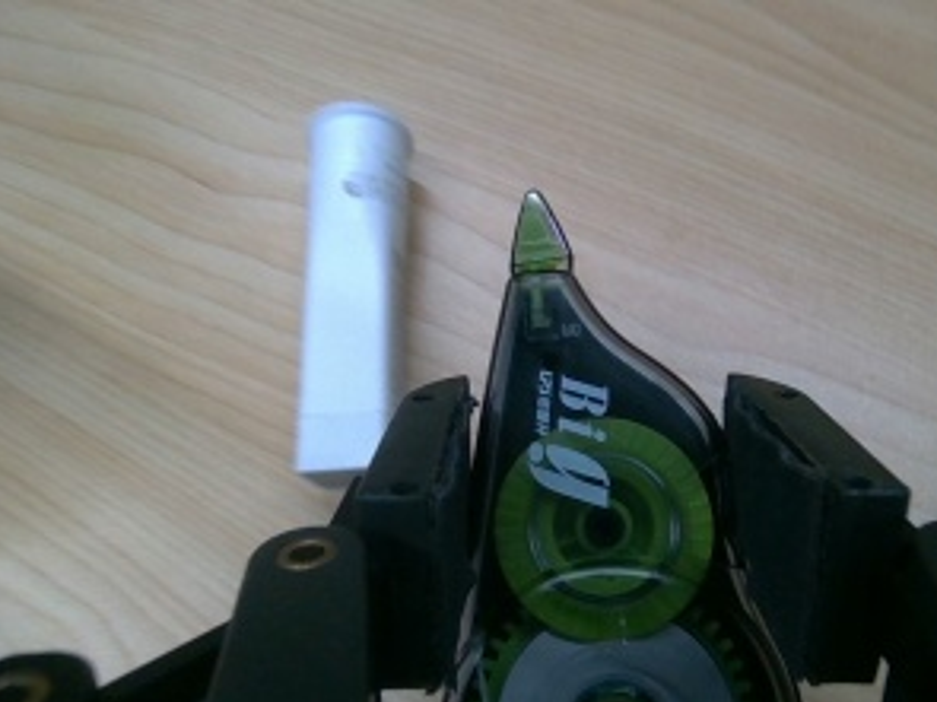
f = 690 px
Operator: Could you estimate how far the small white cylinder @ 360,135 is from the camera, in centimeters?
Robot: I'd say 16.3cm.
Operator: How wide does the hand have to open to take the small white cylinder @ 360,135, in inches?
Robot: 0.8in wide.
